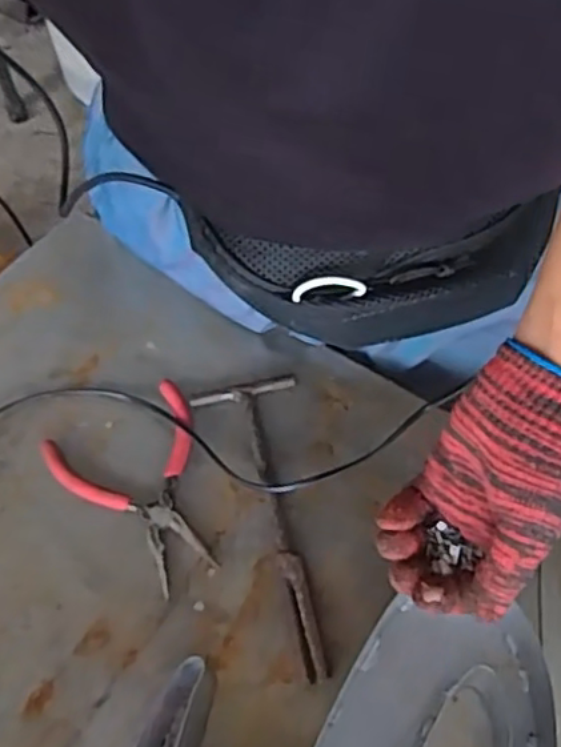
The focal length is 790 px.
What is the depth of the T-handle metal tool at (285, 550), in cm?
54.6
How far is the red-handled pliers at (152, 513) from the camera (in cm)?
55.3
